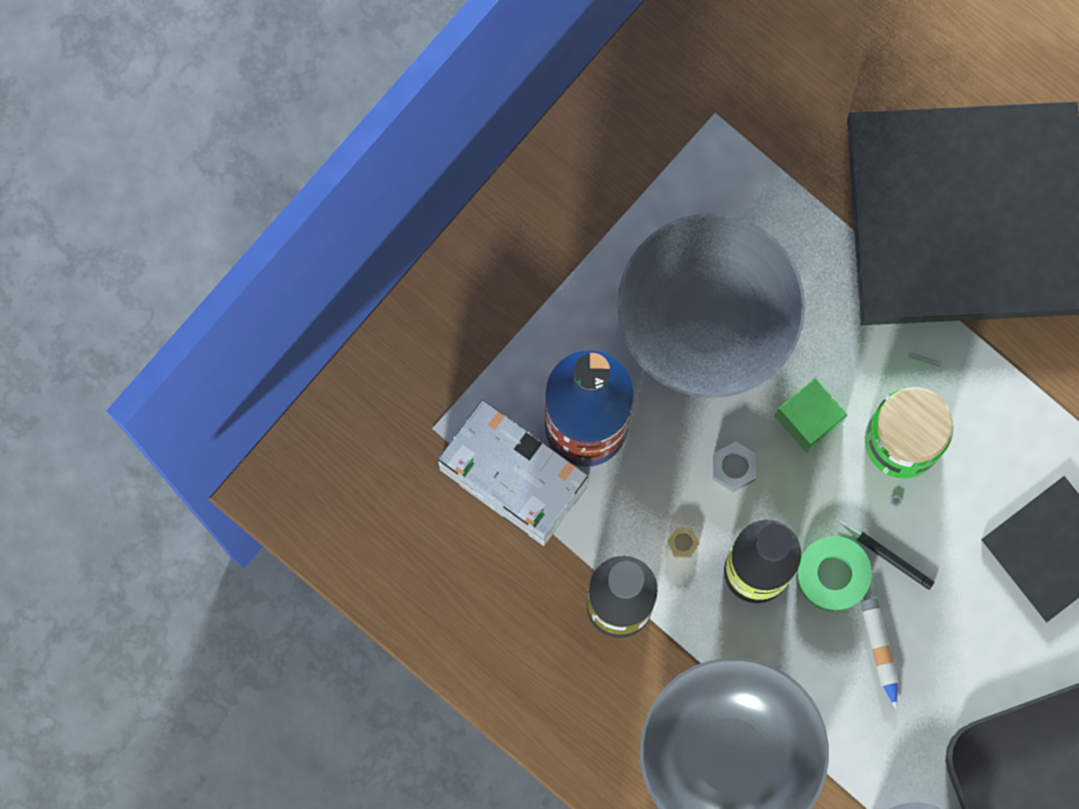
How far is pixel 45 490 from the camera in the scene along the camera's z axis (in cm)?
373.3

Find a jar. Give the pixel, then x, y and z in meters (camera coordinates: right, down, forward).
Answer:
[909, 432], at (0.329, 0.025, 2.849)

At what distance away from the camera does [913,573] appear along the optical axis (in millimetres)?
2923

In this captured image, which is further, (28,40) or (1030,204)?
(28,40)

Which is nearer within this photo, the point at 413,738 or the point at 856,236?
the point at 856,236

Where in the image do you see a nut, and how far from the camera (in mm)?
(735, 451), 2930 mm

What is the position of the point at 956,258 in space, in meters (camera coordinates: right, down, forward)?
(0.383, -0.134, 2.951)

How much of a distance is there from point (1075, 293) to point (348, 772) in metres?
1.150

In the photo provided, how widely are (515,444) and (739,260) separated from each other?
282 millimetres

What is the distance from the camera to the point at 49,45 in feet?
12.524

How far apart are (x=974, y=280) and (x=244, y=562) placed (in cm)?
108.5

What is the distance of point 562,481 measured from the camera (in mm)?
2864

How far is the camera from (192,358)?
2680mm

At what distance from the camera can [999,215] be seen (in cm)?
295.8

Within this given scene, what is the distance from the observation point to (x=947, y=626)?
9.596 ft

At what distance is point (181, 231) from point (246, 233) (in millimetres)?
77

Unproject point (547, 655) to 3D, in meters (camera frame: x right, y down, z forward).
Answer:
(0.007, 0.229, 2.922)

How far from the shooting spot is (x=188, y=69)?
381.3cm
